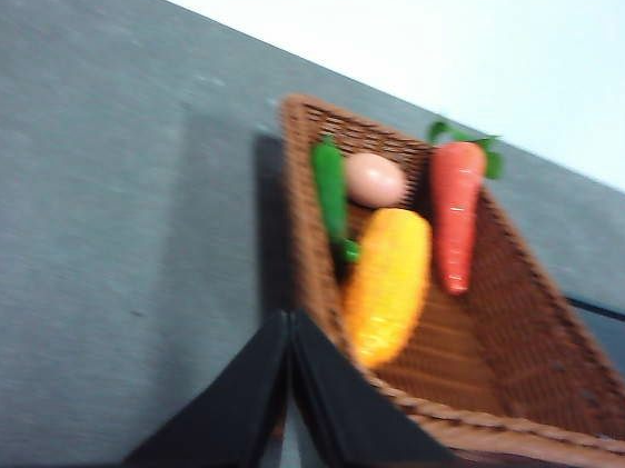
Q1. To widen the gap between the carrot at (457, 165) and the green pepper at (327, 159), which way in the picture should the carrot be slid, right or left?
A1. Right

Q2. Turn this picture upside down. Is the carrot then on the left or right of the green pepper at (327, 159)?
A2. Left

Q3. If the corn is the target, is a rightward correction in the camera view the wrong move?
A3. No

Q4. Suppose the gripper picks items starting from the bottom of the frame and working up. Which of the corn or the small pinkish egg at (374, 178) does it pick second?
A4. The small pinkish egg

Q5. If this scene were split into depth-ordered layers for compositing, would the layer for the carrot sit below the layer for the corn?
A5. Yes

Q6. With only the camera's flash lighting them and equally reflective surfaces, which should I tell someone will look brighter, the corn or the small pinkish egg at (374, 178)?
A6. The corn

